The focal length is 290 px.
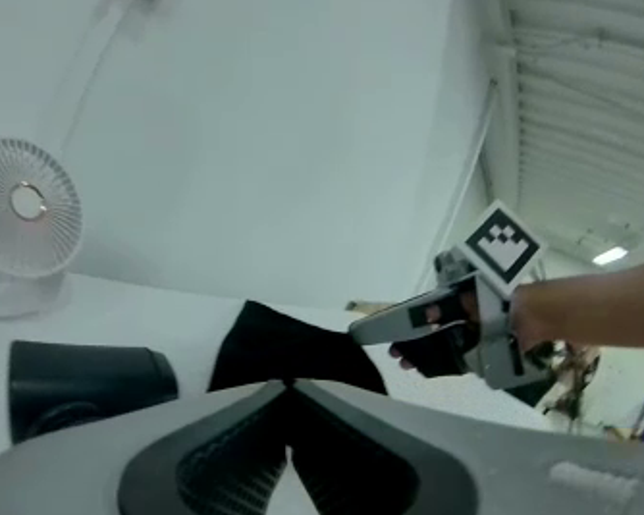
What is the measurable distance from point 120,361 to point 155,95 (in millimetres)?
449

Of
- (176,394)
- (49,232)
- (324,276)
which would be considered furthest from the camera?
(324,276)

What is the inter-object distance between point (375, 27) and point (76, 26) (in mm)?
797

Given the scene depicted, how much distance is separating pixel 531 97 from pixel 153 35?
292.5 centimetres

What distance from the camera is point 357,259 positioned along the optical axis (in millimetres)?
1163

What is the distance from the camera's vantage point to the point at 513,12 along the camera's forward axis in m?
1.343

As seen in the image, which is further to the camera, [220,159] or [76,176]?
[220,159]

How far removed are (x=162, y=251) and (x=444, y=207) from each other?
5.832 feet

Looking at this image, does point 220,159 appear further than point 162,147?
Yes

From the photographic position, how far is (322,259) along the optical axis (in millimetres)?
968

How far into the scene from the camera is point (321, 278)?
3.307 feet

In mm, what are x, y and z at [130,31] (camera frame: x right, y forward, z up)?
(-306, 335, 366)

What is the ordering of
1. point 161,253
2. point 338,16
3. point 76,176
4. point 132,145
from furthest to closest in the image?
1. point 338,16
2. point 161,253
3. point 132,145
4. point 76,176

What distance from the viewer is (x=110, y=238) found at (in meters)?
0.435

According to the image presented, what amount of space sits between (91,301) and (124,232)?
0.170 m

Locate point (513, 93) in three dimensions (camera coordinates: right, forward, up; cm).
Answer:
(164.6, 203.2, 134.7)

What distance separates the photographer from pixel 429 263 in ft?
6.520

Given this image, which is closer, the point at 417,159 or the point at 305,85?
the point at 305,85

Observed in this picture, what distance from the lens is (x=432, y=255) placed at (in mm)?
1963

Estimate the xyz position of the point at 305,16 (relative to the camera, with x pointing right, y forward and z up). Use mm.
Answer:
(-28, 556, 564)

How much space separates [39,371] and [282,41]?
69.8 cm

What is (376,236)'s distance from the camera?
1.222 meters

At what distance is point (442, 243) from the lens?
77.71 inches
